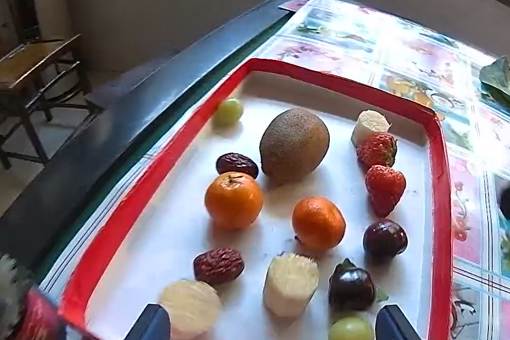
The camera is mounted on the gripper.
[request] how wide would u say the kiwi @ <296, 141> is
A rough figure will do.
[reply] 0.04 meters
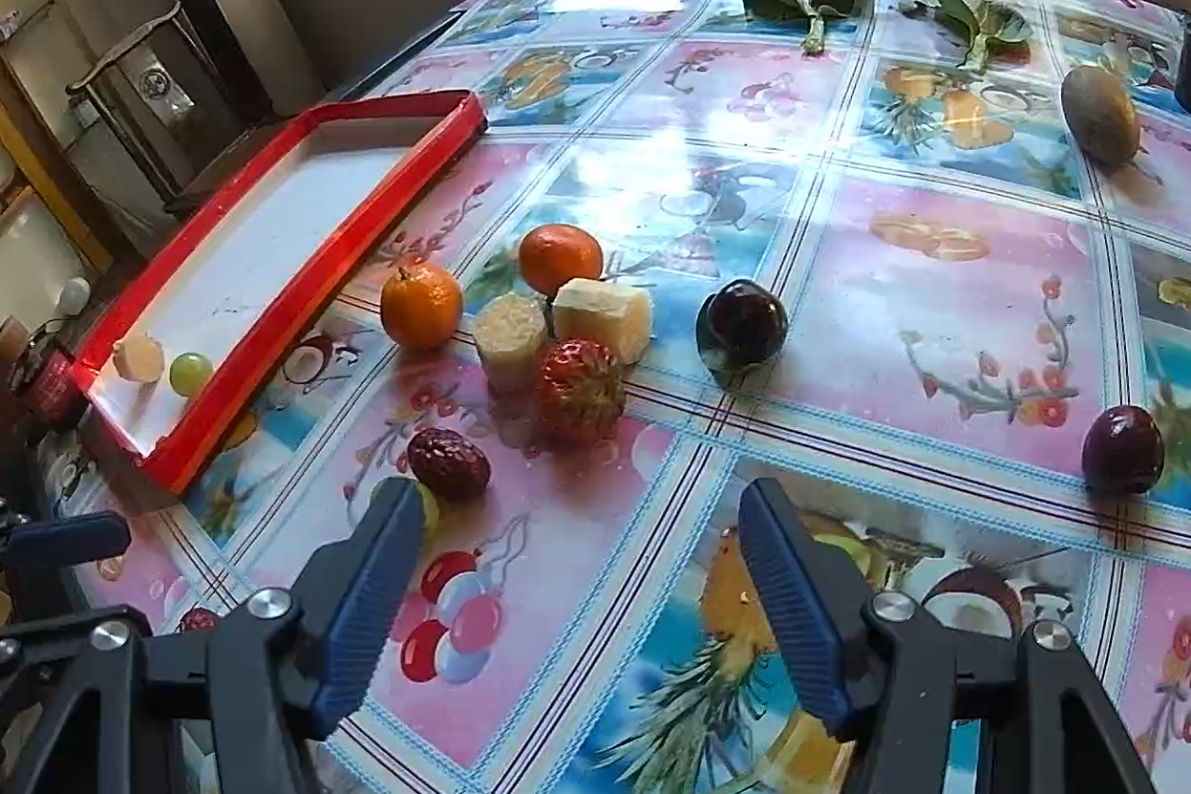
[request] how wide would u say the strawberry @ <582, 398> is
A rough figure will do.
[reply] 0.03 meters
